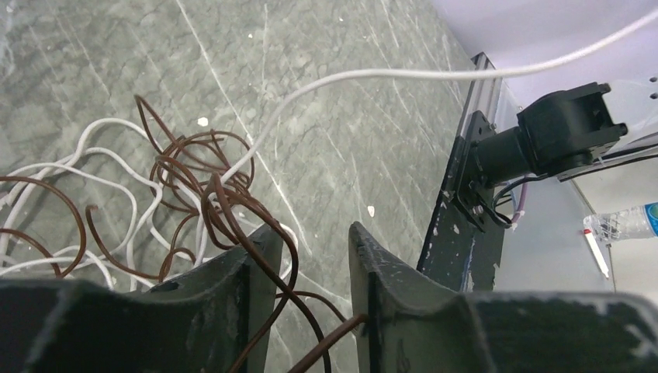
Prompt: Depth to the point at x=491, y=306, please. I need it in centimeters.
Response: About 3.3 centimeters.

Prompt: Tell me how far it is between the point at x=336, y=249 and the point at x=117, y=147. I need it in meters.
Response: About 0.164 meters.

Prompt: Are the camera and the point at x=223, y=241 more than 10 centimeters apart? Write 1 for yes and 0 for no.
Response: 1

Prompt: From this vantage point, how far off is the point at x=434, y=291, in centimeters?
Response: About 7.4 centimeters.

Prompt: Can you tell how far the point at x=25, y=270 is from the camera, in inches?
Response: About 5.9 inches.

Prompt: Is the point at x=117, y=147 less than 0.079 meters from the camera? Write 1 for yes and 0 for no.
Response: 0

